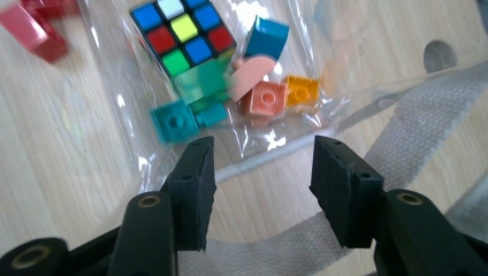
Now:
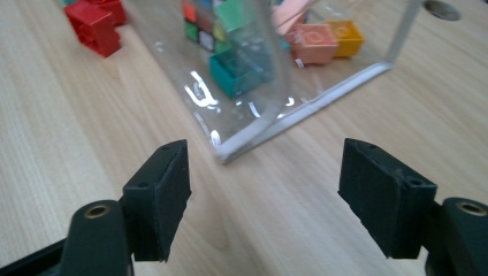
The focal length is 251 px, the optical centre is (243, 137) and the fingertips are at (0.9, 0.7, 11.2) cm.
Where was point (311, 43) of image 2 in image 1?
[259, 107]
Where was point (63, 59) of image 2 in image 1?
[7, 63]
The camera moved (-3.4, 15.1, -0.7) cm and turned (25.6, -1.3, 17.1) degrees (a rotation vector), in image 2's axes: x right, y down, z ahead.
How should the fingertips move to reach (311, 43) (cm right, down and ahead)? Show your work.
Match in image 1: (259, 107)
Lens distortion: small
Without the rotation = (259, 107) rotated by (-25.6, 1.3, -17.1) degrees = (273, 216)
Disparity in y = 216 − 43 = 173 px
Pixels from centre = 216 − 137 = 79 px
Depth = (focal length × move down − pixels from centre × move ahead) ÷ disparity = (251 × 15.1 − 79 × (-0.7)) ÷ 173 = (3790.1 − (-55.3)) ÷ 173 = 3845.4 ÷ 173 = 22.2 cm
Right of the camera ≈ 6.0 cm
Down from the camera ≈ -8.5 cm
From the fingertips = (right, down, depth) − fingertips = (6.0, -8.5, 22.2) − (0.9, 0.7, 11.2) = (5.1, -9.2, 11.0) cm
Between the fingers? no
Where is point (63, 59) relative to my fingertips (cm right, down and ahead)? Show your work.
Match in image 1: (7, 63)
Lens distortion: small
Without the rotation = (7, 63) rotated by (-25.6, 1.3, -17.1) degrees = (16, 249)
Disparity in y = 249 − 59 = 190 px
Pixels from centre = 249 − 137 = 112 px
Depth = (focal length × move down − pixels from centre × move ahead) ÷ disparity = (251 × 15.1 − 112 × (-0.7)) ÷ 190 = (3790.1 − (-78.4)) ÷ 190 = 3868.5 ÷ 190 = 20.4 cm
Right of the camera ≈ -14.8 cm
Down from the camera ≈ -6.5 cm
From the fingertips = (right, down, depth) − fingertips = (-14.8, -6.5, 20.4) − (0.9, 0.7, 11.2) = (-15.7, -7.2, 9.2) cm
Between the fingers? no
